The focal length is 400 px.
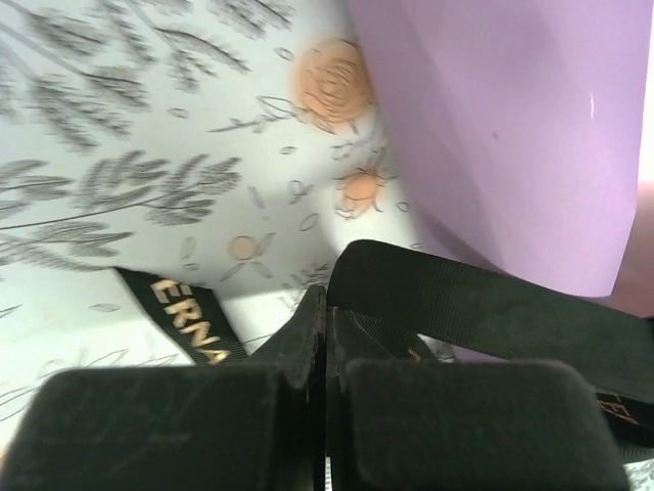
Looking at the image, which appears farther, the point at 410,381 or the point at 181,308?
the point at 181,308

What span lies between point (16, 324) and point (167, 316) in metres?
0.044

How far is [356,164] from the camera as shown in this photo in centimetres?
14.7

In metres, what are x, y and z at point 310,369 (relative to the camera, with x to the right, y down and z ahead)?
(-0.003, 0.024, 0.078)

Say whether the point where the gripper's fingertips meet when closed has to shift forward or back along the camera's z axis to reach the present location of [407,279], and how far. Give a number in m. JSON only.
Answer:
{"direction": "back", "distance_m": 0.020}

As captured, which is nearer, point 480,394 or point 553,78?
point 480,394

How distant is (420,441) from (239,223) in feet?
0.384

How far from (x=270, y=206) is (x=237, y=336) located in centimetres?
5.2

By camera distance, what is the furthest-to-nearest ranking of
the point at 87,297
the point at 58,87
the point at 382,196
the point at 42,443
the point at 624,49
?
the point at 382,196, the point at 87,297, the point at 58,87, the point at 624,49, the point at 42,443

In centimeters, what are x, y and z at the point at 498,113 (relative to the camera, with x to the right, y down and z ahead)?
(4.3, -3.2, 9.7)

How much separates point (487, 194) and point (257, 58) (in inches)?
3.17

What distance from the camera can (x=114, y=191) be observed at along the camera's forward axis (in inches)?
4.76

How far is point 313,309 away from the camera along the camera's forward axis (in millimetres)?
124

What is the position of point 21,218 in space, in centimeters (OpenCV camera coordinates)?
(-8.7, -0.8, 11.4)

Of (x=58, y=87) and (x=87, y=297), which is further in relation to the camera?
(x=87, y=297)

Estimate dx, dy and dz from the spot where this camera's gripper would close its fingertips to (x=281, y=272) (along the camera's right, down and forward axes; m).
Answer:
(-0.017, -0.009, 0.002)

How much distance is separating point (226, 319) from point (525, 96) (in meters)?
0.118

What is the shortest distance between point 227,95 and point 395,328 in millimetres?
92

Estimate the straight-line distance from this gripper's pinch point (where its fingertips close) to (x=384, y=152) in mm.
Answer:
58

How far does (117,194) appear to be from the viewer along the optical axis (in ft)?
0.399

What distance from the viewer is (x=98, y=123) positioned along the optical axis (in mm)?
113

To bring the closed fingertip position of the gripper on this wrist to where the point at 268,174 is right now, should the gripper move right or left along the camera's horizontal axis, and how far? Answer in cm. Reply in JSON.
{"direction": "left", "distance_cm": 2.0}

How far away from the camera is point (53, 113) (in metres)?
0.109

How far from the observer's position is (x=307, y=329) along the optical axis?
10.5 centimetres

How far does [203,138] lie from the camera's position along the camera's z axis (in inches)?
4.93

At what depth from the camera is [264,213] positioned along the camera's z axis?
141 mm

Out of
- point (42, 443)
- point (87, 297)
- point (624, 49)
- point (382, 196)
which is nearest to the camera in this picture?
point (42, 443)
